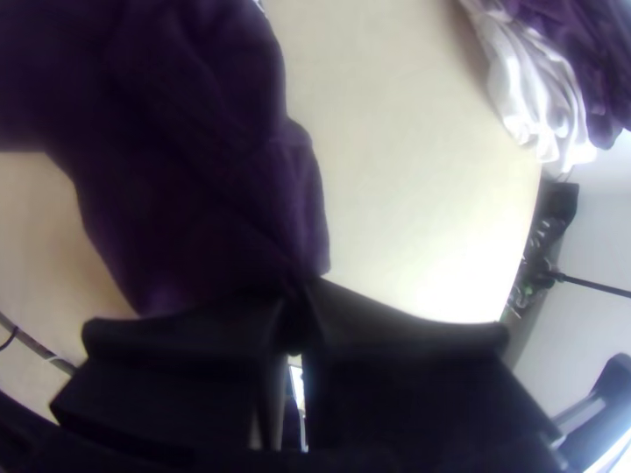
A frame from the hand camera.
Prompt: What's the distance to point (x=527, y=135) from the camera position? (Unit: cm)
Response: 25.1 cm

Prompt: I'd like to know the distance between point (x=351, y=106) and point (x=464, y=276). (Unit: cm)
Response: 20.2 cm

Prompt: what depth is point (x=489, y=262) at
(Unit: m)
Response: 0.288 m

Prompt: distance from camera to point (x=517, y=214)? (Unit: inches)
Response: 11.4 in

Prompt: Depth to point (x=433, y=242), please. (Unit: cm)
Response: 27.0 cm

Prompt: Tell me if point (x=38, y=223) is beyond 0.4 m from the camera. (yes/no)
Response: No

